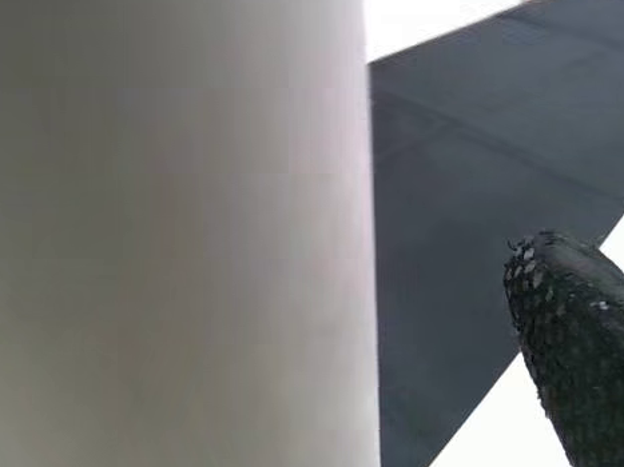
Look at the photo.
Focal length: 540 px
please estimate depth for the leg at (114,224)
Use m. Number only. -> 0.045
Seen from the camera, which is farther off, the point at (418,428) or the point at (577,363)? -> point at (418,428)
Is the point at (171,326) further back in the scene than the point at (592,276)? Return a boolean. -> False
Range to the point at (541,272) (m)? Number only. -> 0.086
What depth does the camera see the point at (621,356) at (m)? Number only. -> 0.069
